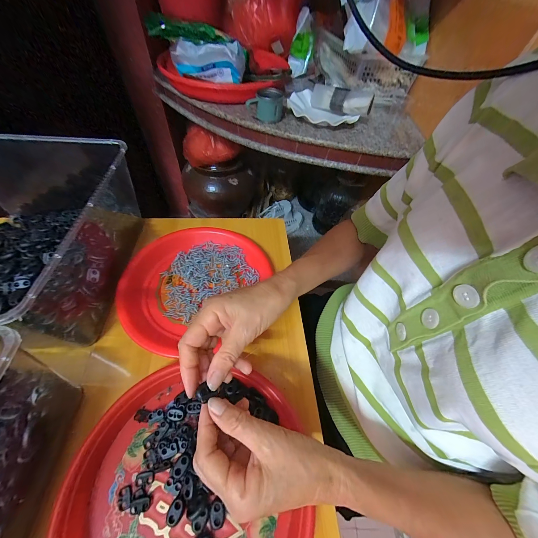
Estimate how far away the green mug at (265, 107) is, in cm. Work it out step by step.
Edges: (245, 104), (284, 104)
Real size ≈ 9.0 cm
Size in the image = 284 − 245 = 39 px
Focal length ≈ 230 px
Depth = focal length × real size ÷ size in the image = 230 × 9.0 ÷ 39 = 53.1 cm
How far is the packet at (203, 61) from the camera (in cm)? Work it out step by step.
Edges: (170, 58), (246, 61)
Real size ≈ 17.5 cm
Size in the image = √((246 − 170)² + (61 − 58)²) = 76 px
Depth = focal length × real size ÷ size in the image = 230 × 17.5 ÷ 76 = 53.0 cm
